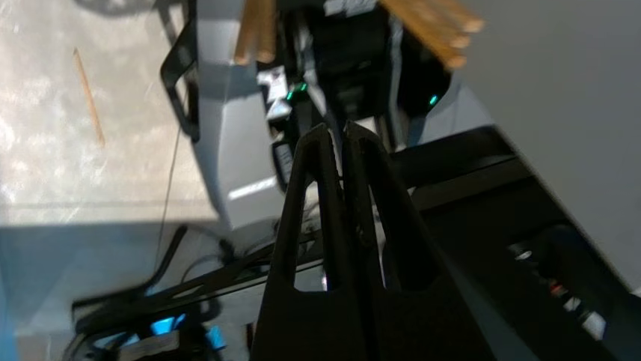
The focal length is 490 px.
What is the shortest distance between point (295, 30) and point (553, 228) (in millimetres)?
430

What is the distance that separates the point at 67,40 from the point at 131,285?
76.6 cm

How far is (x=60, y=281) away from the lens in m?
1.259

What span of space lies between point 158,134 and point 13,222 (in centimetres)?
40.8

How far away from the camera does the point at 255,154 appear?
0.797 meters

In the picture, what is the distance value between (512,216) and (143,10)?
0.685 metres

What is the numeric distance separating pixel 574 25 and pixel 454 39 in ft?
0.163

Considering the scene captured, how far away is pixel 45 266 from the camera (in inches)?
47.31

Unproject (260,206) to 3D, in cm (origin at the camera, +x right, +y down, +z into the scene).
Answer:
(-11.2, 4.7, 89.5)

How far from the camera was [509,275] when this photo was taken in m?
0.369

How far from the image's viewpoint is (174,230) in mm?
1238

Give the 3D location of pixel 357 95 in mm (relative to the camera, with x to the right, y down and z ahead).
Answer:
(57, -137, 785)

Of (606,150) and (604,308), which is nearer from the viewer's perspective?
(606,150)

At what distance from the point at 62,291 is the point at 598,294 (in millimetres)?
1291

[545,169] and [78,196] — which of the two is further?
[78,196]

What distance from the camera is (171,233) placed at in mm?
1246

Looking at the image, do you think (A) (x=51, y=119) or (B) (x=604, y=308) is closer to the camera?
(B) (x=604, y=308)

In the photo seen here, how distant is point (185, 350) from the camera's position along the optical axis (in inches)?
15.88

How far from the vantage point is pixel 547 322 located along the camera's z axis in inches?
13.16

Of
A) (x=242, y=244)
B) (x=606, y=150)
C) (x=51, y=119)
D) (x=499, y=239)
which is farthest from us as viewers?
(x=242, y=244)

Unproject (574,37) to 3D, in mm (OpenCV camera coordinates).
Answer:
(109, -62, 213)

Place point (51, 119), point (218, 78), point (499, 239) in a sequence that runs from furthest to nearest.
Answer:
1. point (51, 119)
2. point (218, 78)
3. point (499, 239)

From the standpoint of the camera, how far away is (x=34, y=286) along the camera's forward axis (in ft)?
4.085
